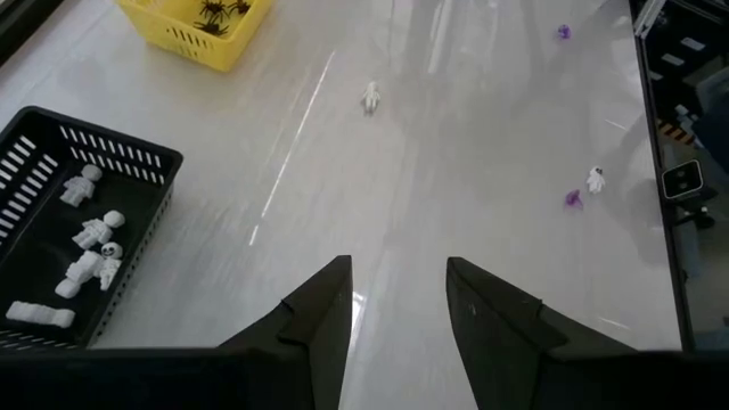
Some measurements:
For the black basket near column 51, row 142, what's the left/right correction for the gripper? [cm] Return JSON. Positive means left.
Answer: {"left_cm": 25.3}
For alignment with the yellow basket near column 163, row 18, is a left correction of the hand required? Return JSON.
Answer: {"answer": true}
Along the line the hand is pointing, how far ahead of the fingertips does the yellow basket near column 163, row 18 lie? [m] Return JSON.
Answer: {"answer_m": 0.266}
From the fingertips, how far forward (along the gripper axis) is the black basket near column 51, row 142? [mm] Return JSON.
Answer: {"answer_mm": 182}
